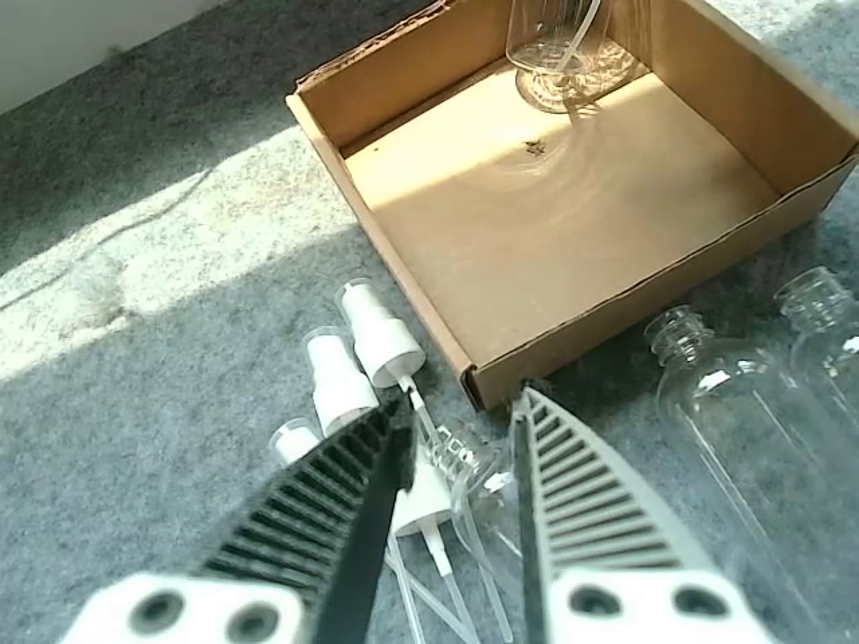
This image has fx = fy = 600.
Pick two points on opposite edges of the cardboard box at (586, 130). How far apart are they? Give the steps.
True size ≈ 15.5 cm
Edges: (380, 254), (746, 35)
Size in the image = √((746 - 380)² + (254 - 35)²) = 427 px
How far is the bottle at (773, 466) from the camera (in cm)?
19.8
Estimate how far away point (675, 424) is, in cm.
20.8
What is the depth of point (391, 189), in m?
0.274
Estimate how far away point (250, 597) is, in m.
0.076
